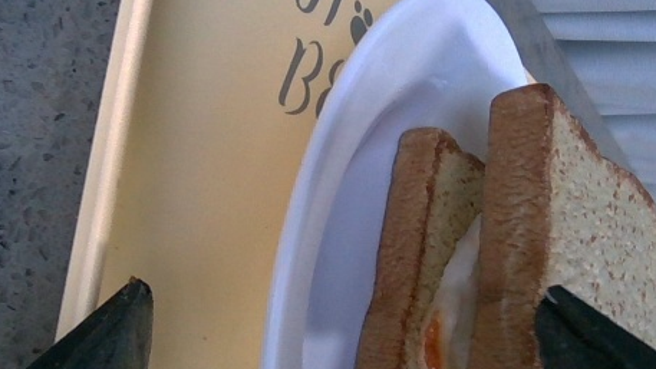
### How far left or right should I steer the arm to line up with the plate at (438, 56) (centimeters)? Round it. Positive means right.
4

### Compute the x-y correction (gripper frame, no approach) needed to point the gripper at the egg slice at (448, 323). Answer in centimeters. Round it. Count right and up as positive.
[4, -6]

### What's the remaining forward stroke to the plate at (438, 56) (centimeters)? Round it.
9

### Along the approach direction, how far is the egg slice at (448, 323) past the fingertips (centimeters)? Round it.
5

